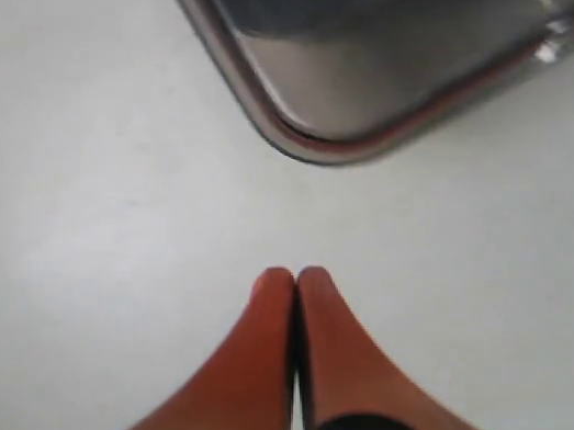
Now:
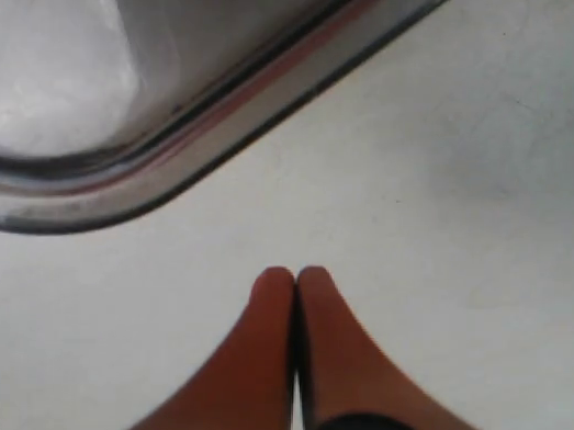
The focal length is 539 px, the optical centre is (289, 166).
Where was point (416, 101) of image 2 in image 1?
[512, 146]
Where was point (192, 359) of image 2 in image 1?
hidden
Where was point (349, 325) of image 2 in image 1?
on the gripper
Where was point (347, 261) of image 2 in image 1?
[462, 256]
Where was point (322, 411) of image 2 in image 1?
on the gripper
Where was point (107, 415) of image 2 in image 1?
hidden
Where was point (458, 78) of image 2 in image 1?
[540, 133]
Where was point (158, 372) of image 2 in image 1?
hidden
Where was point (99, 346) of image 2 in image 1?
hidden
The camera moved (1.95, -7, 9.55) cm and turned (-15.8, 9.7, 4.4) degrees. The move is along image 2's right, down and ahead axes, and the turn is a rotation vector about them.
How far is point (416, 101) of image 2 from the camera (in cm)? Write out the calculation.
Same point in image 1: (512, 146)
Lens distortion: small
With the camera's turn undone = (512, 146) rotated by (15.8, -9.7, -4.4) degrees = (412, -17)
Disparity in y = -17 − 101 = -118 px
Pixels from centre = -17 − 166 = -183 px
Depth = (focal length × move down − pixels from centre × move ahead) / disparity = (539 × (-7) − (-183) × 9.55) / (-118) = (-3773 − (-1747.65)) / (-118) = -2025.35 / (-118) = 17.2 cm
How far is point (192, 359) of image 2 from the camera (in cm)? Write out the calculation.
Same point in image 1: hidden, so can't triangulate
Depth by eye ≈ 19.7 cm
